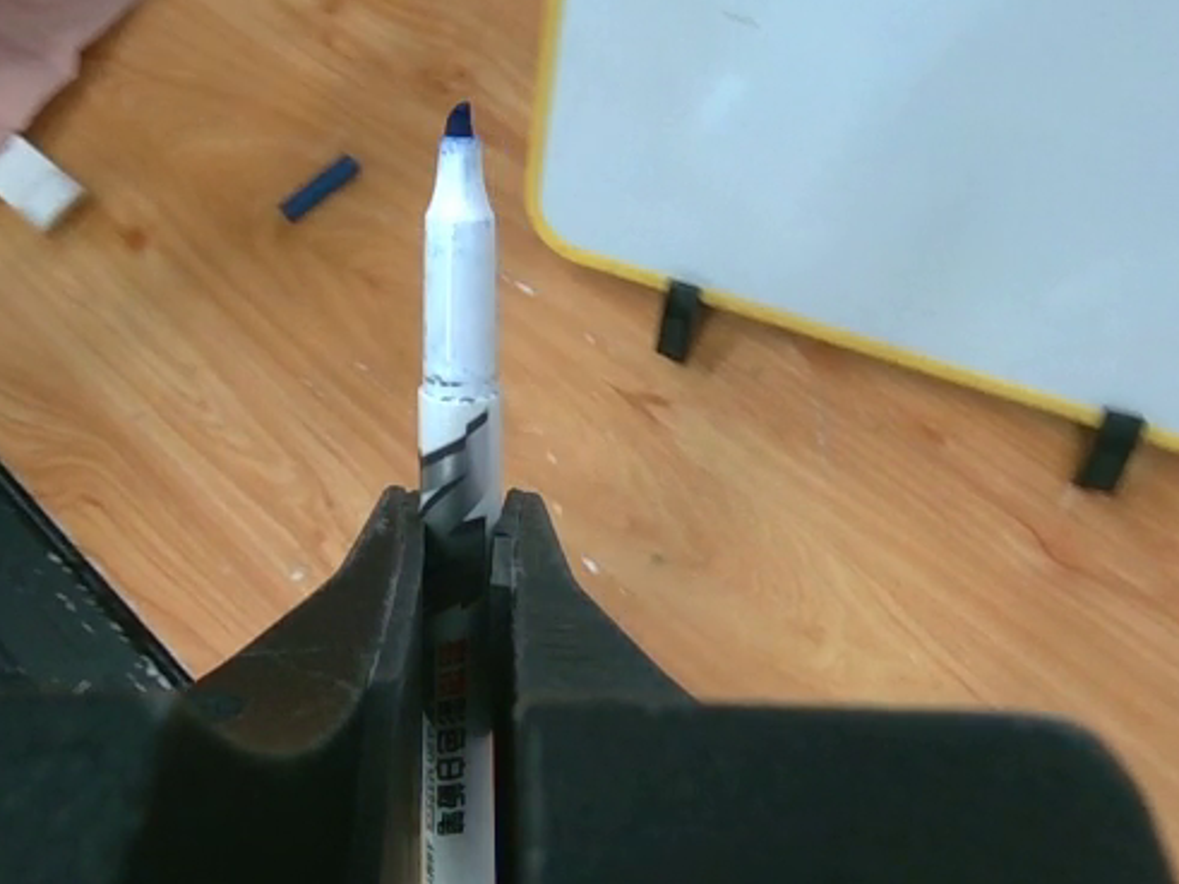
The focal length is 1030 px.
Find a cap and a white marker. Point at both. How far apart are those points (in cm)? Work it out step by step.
Cap: at (320, 183), depth ≈ 48.5 cm
White marker: at (459, 325), depth ≈ 11.8 cm
Offset across the image ≈ 12.0 cm
Depth offset = 48.5 − 11.8 = 36.7 cm
Straight-line distance = √(offset across the image² + depth offset²) = √(12.0² + 36.7²) = 38.6 cm
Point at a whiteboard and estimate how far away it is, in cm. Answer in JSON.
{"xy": [1043, 121], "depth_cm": 32.1}
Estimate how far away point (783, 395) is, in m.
0.410
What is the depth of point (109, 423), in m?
0.461
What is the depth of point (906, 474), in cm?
38.9
